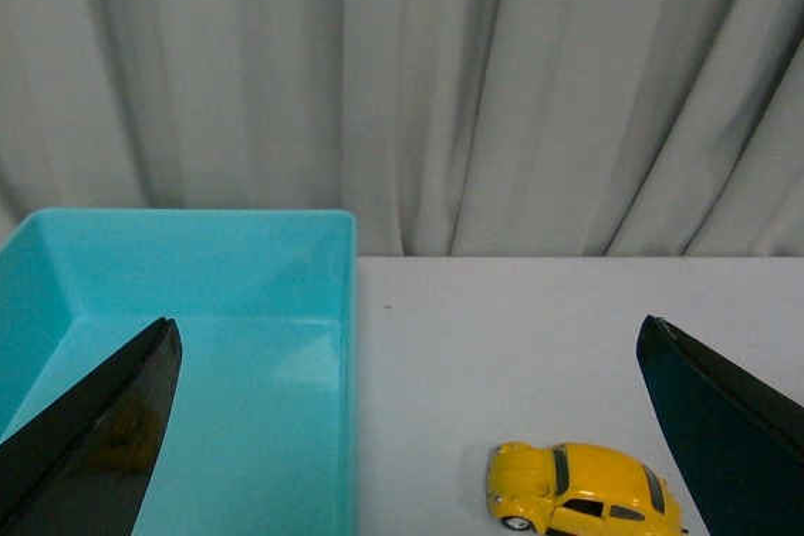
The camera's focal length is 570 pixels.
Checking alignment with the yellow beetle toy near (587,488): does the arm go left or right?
right
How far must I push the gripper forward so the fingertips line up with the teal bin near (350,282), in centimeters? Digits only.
21.6
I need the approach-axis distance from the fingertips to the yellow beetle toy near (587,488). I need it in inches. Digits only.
4.3
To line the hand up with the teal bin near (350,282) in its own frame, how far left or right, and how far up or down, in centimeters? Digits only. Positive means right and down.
-0.8, 15.9
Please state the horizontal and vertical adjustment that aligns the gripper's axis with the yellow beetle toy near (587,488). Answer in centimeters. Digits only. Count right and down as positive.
12.0, 21.6
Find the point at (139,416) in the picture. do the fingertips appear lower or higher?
higher
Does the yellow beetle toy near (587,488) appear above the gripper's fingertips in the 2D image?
no
